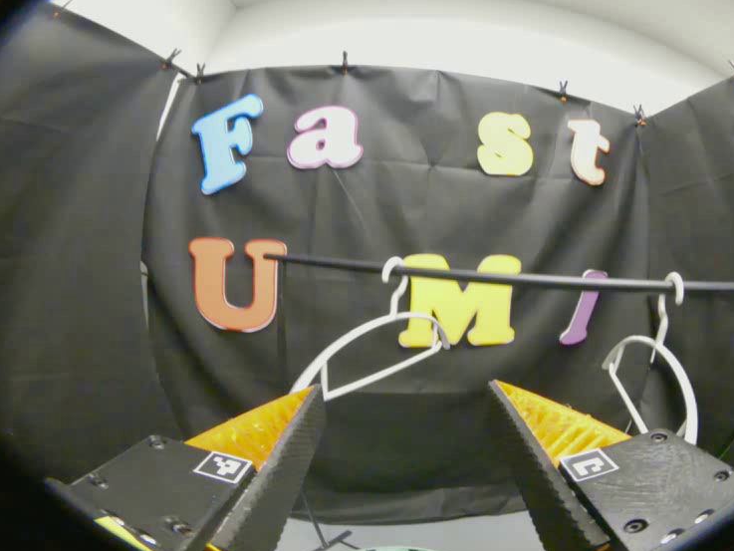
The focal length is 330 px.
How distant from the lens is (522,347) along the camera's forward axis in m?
0.756

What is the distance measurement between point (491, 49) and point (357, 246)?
3.482 feet

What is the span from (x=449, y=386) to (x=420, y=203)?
0.544 m

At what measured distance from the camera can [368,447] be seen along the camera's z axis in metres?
0.815

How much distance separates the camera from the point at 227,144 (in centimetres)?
74.5

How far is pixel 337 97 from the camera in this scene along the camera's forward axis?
73.9 centimetres

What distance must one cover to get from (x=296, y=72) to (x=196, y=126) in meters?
0.339

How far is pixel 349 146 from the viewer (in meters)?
0.750

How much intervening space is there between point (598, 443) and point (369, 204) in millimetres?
765

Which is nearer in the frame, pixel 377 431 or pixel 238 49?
pixel 377 431

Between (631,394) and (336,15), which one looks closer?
(631,394)

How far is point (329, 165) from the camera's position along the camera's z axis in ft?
2.502

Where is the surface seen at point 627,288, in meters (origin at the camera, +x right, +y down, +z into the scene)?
(0.258, 0.021, 0.241)

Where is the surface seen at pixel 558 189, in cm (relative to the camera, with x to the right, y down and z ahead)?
(52.3, -26.4, 73.4)

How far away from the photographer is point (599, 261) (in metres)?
0.733

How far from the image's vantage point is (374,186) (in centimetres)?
77.2

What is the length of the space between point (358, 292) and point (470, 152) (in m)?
0.508

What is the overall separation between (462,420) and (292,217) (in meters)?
0.780

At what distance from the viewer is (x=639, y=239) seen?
70.2cm

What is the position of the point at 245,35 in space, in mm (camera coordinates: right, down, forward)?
(-605, -1185, 960)
